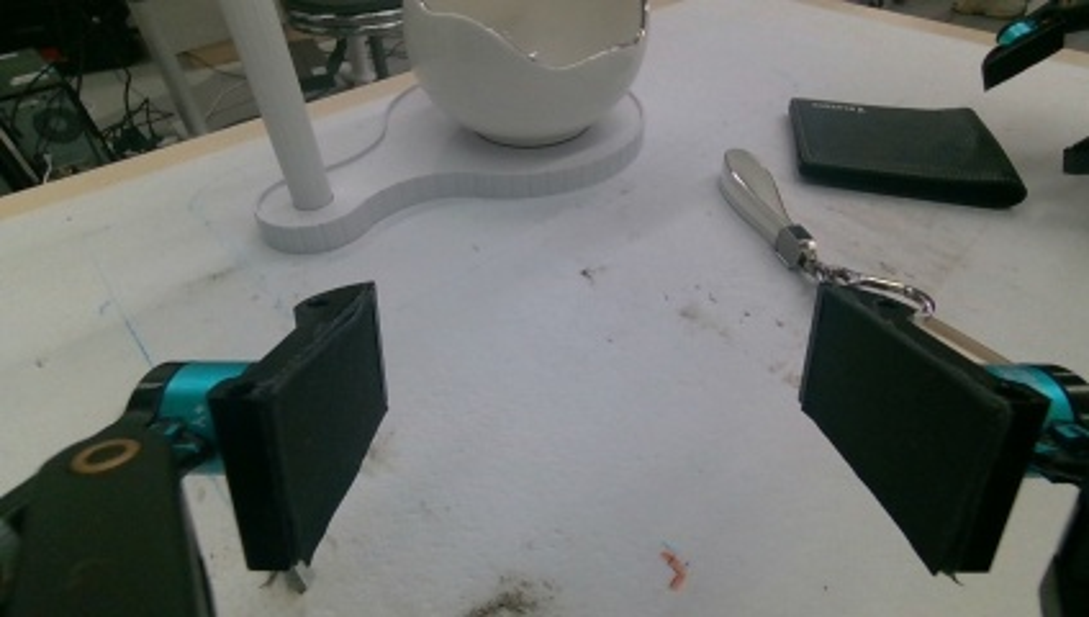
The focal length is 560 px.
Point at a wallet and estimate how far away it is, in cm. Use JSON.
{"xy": [907, 152], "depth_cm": 31.8}
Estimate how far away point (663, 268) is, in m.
0.267
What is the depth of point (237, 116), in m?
1.838
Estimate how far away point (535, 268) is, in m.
0.267
